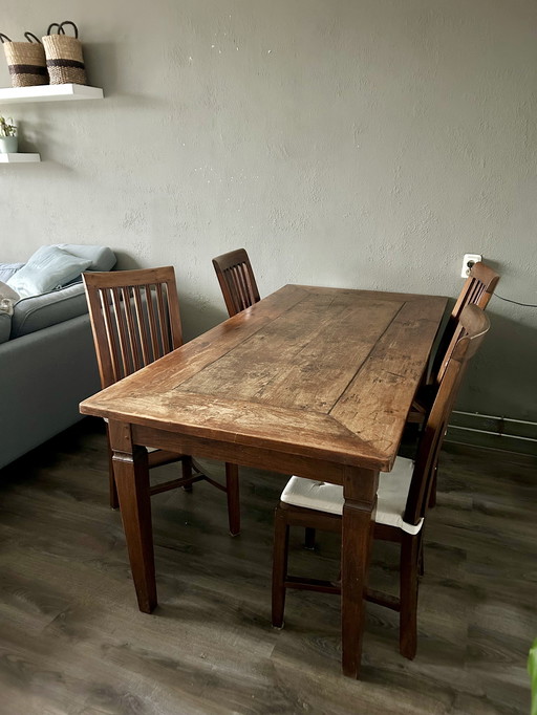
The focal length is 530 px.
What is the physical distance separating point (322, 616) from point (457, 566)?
55 centimetres

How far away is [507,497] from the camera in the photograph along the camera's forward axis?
225cm

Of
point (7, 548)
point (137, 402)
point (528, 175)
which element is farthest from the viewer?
point (528, 175)

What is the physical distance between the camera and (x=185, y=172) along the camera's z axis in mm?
2871

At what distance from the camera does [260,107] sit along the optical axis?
2621 mm

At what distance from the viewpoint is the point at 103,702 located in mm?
1384

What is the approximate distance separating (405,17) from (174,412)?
2.05m

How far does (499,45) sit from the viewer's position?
219 centimetres

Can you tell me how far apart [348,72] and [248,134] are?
0.57 m

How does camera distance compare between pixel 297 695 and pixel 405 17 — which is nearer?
pixel 297 695

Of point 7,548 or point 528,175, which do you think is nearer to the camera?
point 7,548

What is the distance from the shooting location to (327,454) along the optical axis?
3.80 feet

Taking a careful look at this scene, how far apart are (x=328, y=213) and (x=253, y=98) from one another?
0.68 metres

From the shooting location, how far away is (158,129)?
2.85 m

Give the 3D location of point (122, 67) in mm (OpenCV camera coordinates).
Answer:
(-786, -1557, 2824)

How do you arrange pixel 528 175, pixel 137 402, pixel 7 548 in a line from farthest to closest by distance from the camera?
pixel 528 175 → pixel 7 548 → pixel 137 402

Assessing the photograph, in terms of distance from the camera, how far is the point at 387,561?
189cm

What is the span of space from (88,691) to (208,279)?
82.7 inches

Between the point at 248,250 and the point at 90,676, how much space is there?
6.79 feet

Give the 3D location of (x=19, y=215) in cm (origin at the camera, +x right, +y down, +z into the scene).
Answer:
(-161, -92, 339)

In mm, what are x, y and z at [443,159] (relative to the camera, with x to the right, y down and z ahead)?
(794, -899, 2393)

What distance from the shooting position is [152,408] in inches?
52.9

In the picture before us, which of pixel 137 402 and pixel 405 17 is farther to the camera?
pixel 405 17
